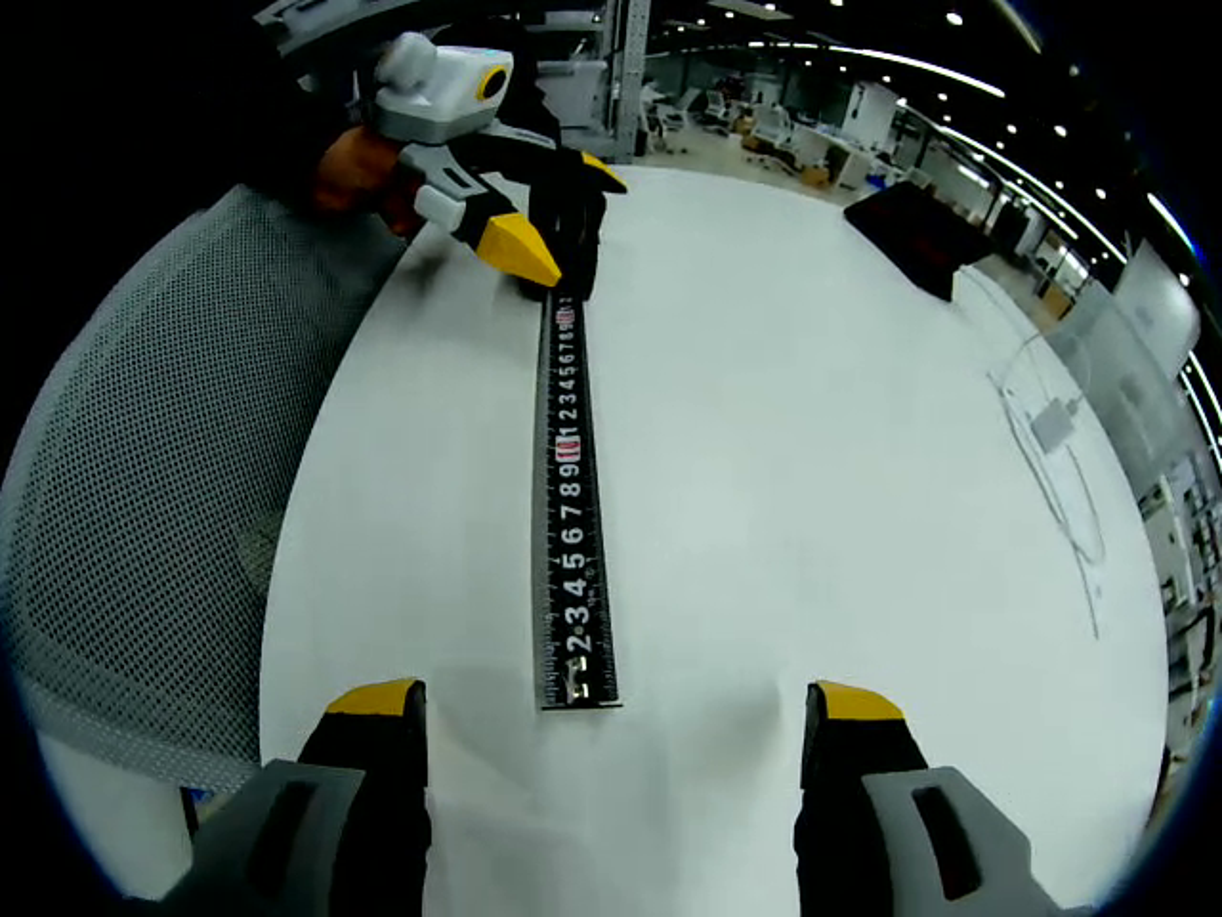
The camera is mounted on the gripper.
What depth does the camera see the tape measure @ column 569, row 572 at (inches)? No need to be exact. roughly 5 in
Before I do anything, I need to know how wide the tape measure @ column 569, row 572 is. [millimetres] roughly 24 mm
